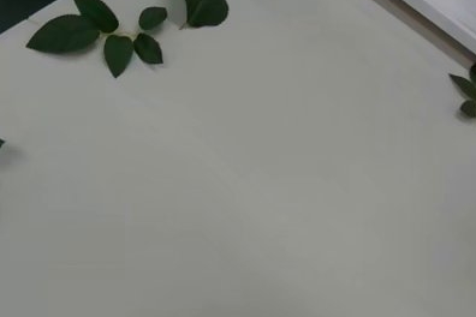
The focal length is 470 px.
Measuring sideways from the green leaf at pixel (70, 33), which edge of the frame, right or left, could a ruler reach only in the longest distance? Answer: right
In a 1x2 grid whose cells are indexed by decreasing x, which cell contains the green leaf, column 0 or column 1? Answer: column 1
